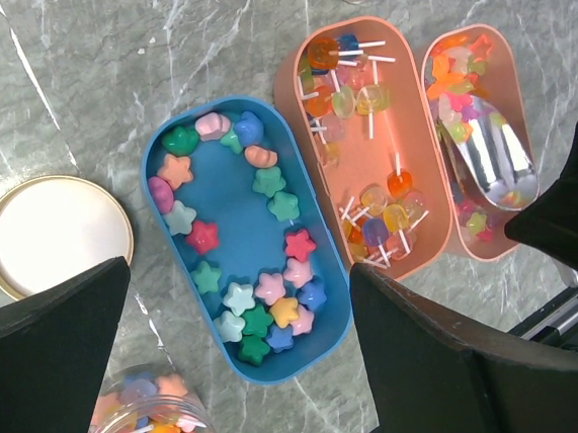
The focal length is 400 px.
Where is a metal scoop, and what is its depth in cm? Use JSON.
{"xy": [493, 169], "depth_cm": 31.9}
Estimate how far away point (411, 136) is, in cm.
31.6
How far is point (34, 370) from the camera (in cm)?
8.8
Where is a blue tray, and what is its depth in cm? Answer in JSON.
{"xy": [219, 192], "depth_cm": 28.3}
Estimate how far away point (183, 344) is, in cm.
28.8
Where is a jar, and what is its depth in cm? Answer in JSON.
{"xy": [149, 418], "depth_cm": 24.5}
